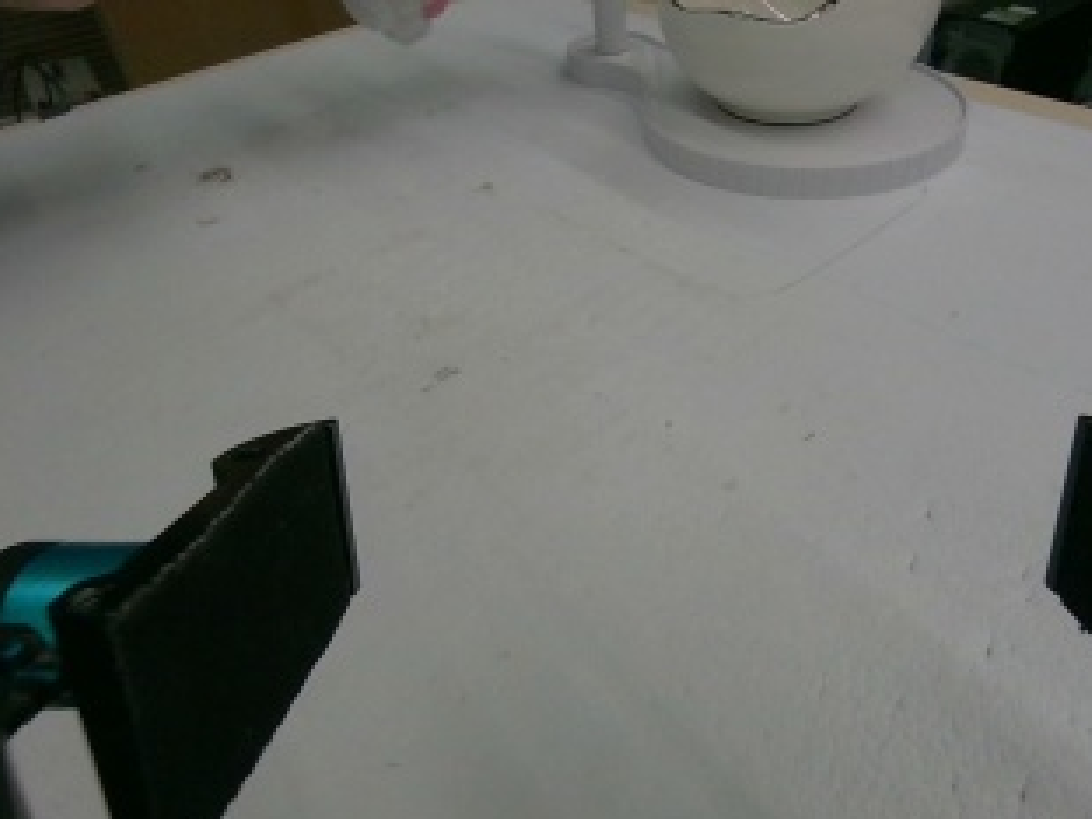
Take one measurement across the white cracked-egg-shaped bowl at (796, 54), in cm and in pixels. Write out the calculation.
True size ≈ 10.7 cm
Edge pixels: (677, 63), (908, 63)
Size in pixels = 908 - 677 = 231 px
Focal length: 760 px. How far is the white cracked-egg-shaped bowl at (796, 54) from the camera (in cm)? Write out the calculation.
Distance from the camera = focal length * true size / size in pixels = 760 * 10.7 / 231 = 35.2 cm
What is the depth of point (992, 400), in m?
0.241
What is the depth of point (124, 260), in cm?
34.1
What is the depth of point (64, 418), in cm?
26.3
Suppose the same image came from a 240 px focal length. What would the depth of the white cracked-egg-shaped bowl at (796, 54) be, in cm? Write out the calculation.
Distance from the camera = focal length * true size / size in pixels = 240 * 10.7 / 231 = 11.1 cm
